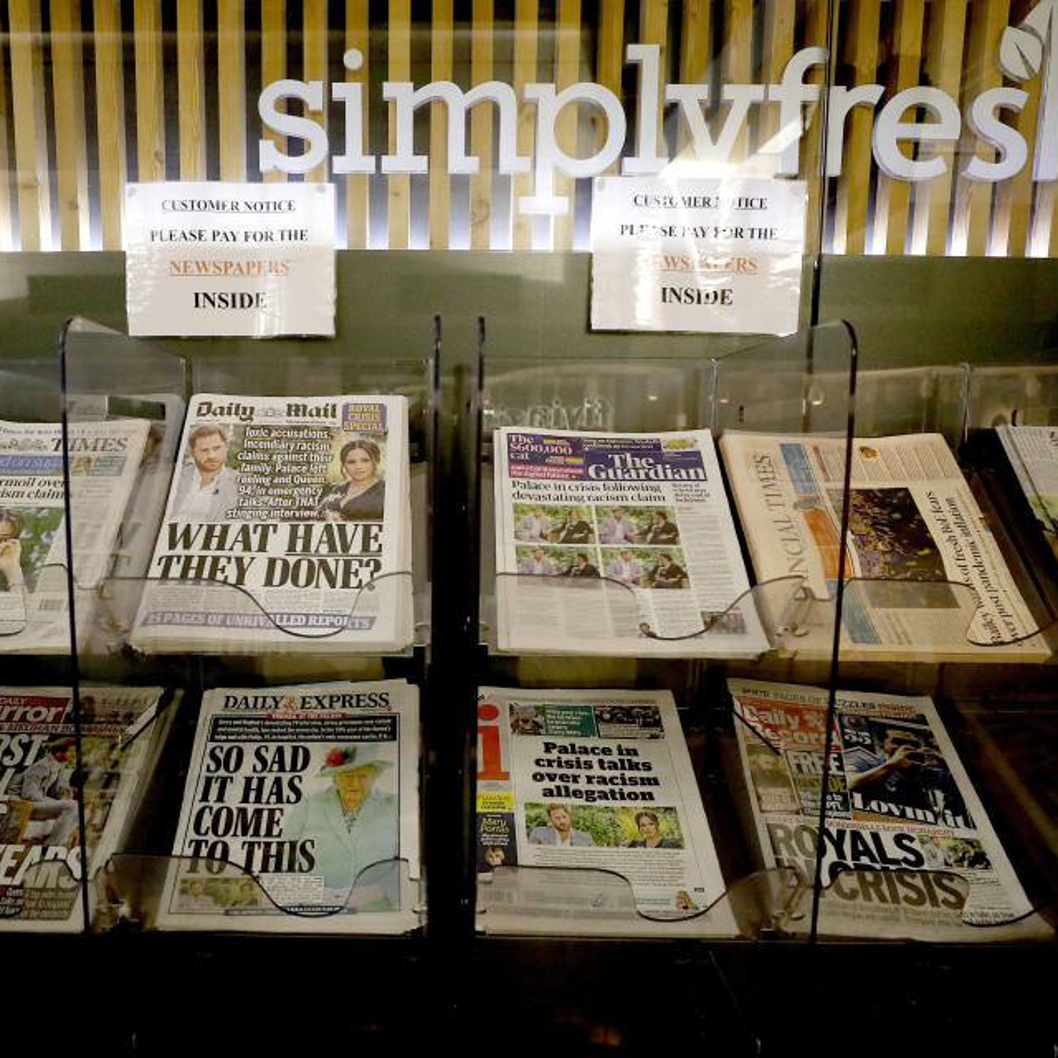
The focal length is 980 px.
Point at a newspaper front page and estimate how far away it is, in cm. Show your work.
Position in the image: (875, 815)
Edges: (729, 680), (1037, 938)
Span in pixels = √((1037 − 729)² + (938 − 680)²) = 402 px
Real span ≈ 44.0 cm
Depth = focal length × real span / span in pixels = 980 × 44.0 / 402 = 107.3 cm
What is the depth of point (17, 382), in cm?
112.2
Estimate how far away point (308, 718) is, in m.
1.174
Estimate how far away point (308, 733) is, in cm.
115.7
